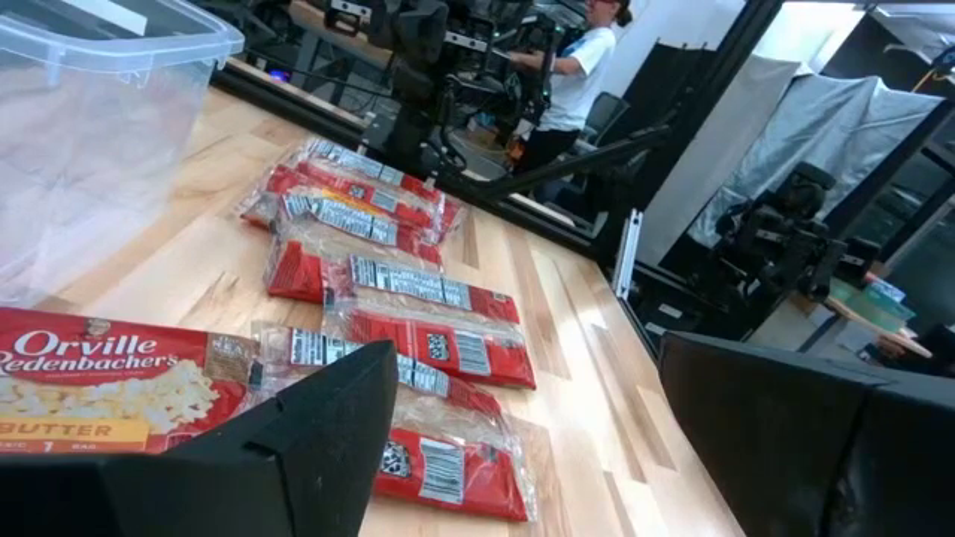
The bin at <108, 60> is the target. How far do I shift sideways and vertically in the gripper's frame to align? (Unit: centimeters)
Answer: Left 15.9 cm and up 7.0 cm
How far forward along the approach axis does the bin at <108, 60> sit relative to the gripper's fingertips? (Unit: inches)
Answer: Around 4.3 in
